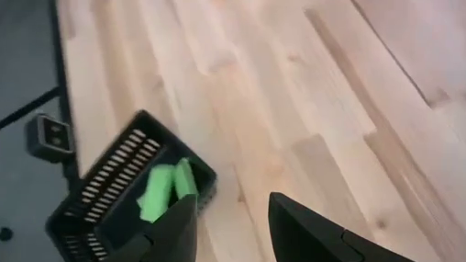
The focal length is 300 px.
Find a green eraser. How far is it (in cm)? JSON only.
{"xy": [158, 193], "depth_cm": 29.8}
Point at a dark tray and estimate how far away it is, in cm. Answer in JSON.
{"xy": [94, 222], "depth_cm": 33.1}
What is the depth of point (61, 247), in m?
0.282
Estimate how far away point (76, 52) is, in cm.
44.5
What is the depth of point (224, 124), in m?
0.318
